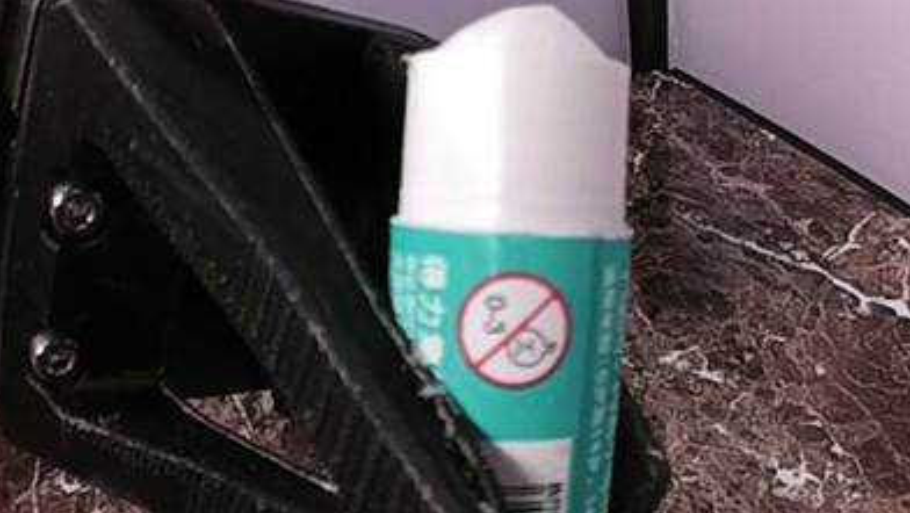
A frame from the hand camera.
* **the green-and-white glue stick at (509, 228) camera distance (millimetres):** 67
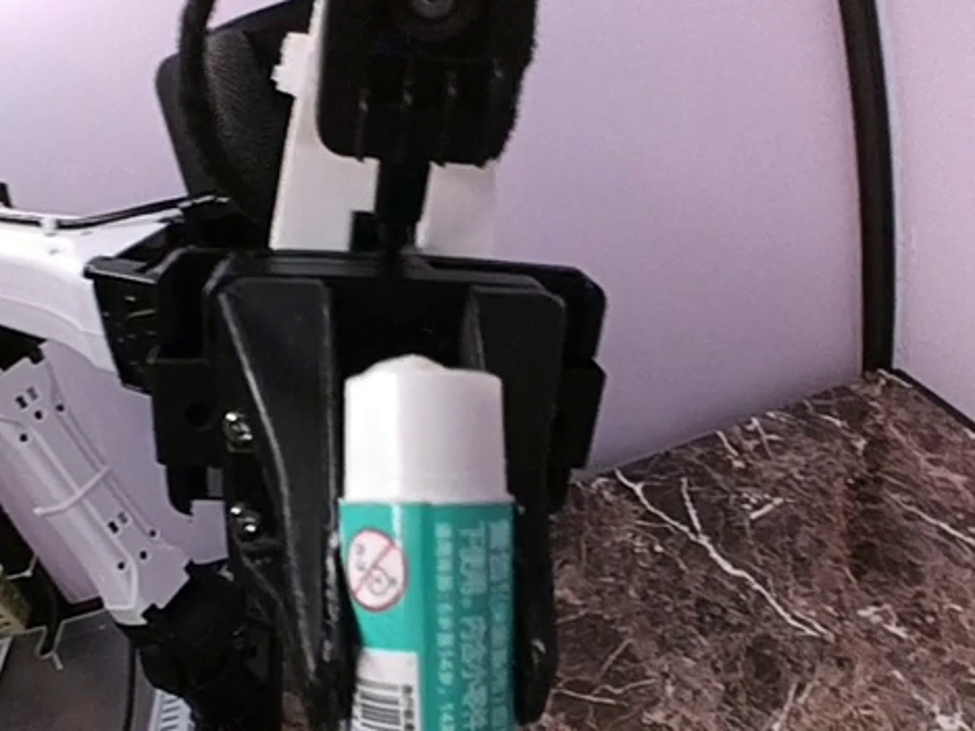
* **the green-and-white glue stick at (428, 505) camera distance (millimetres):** 83
